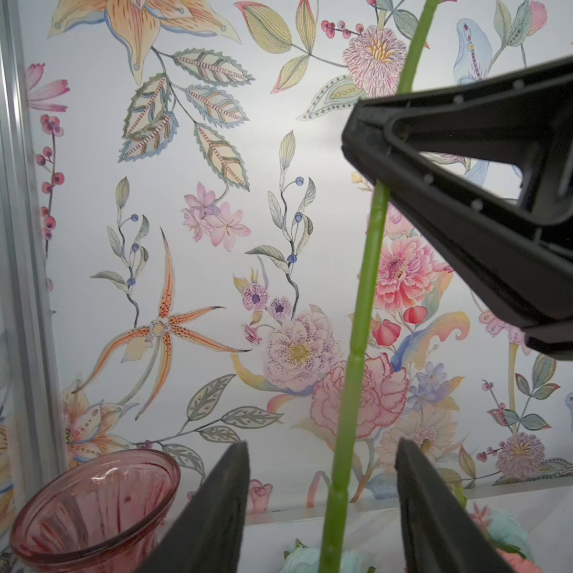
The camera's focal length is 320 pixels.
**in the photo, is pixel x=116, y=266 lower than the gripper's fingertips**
No

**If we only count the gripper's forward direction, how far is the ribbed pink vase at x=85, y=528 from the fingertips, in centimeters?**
7.3 centimeters

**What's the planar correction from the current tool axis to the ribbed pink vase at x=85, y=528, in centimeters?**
Left 17.8 centimeters; down 17.5 centimeters

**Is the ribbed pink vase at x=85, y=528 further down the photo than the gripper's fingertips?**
Yes

